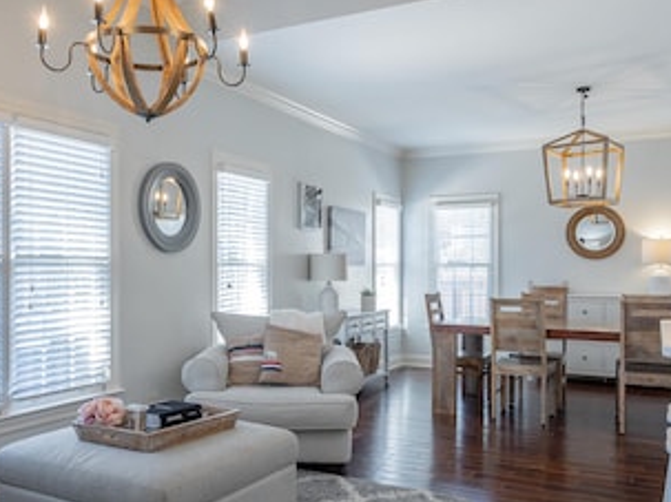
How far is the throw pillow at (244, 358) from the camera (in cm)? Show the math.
Endpoints: (255, 338), (255, 385)
Real size ~ 33.1 cm
Size in pixels = 385 - 338 = 47 px
Focal length ~ 640 px
Depth = focal length * real size / size in pixels = 640 * 33.1 / 47 = 450.7 cm
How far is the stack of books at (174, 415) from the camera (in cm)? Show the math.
Endpoints: (145, 418), (202, 407)
Real size ~ 26.2 cm
Size in pixels = sqrt((202 - 145)**2 + (418 - 407)**2) = 58 px
Depth = focal length * real size / size in pixels = 640 * 26.2 / 58 = 289.1 cm
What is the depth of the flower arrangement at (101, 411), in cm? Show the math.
Endpoints: (79, 409), (127, 412)
Real size ~ 21.7 cm
Size in pixels = sqrt((127 - 79)**2 + (412 - 409)**2) = 48 px
Depth = focal length * real size / size in pixels = 640 * 21.7 / 48 = 289.3 cm
